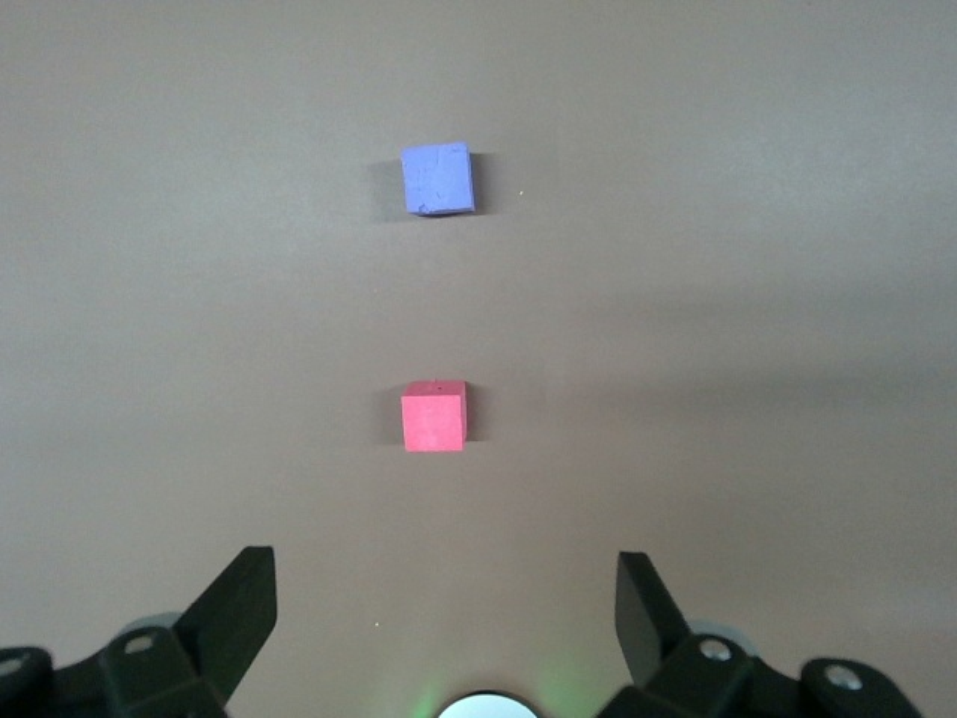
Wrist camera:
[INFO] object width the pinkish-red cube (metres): 0.063
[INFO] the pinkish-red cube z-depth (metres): 0.582
